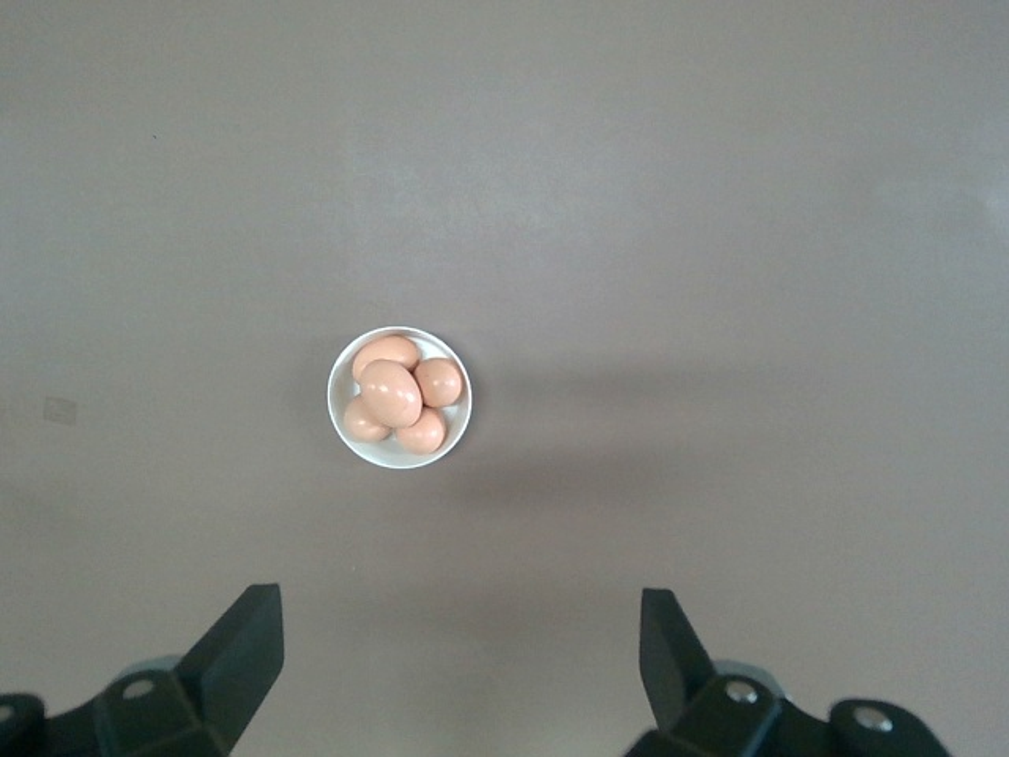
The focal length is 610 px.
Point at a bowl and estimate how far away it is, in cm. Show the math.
Position in the image: (387, 453)
Edge pixels: (328, 398), (470, 398)
Apparent size = 470 - 328 = 142 px
Actual size ≈ 11.9 cm
Distance from the camera = focal length * actual size / apparent size = 610 * 11.9 / 142 = 51.1 cm
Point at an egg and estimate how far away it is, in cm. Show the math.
Position in the image: (390, 393)
Edge pixels: (381, 360), (400, 428)
Apparent size = sqrt((400 - 381)^2 + (428 - 360)^2) = 71 px
Actual size ≈ 5.8 cm
Distance from the camera = focal length * actual size / apparent size = 610 * 5.8 / 71 = 49.8 cm
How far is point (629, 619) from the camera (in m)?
0.584
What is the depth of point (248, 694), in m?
0.130
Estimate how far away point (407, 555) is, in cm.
57.5
